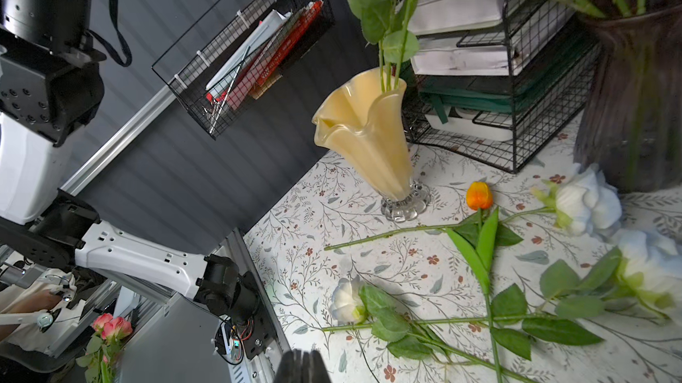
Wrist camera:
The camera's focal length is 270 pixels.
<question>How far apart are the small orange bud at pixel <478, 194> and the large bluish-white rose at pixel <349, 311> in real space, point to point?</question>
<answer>Just about 10 in.</answer>
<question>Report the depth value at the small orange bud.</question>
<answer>Maybe 16 in.</answer>
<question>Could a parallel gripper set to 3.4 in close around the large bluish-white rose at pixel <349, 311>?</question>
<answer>yes</answer>
